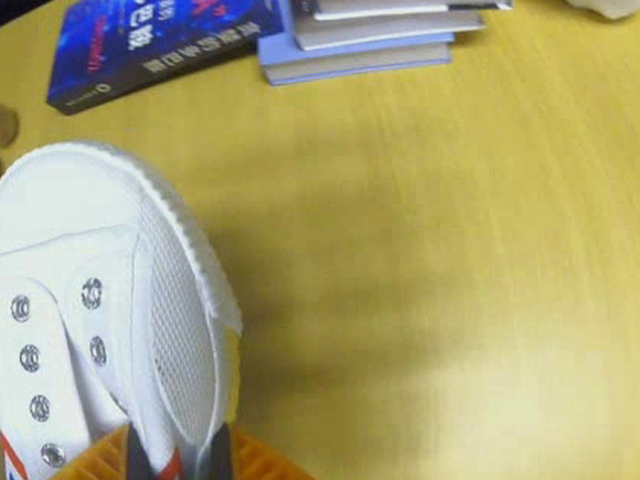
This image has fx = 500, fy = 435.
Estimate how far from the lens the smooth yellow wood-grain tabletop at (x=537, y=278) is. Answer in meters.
Close to 0.339 meters.
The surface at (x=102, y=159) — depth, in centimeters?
About 14.3 centimeters.
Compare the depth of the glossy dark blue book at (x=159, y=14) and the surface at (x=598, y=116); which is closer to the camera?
The surface at (x=598, y=116) is closer to the camera.
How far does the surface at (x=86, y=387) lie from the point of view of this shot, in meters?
Roughly 0.133 meters.
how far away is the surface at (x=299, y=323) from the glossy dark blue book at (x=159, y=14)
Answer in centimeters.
35.9 centimeters or so.
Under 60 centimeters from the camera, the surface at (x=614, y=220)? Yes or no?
Yes
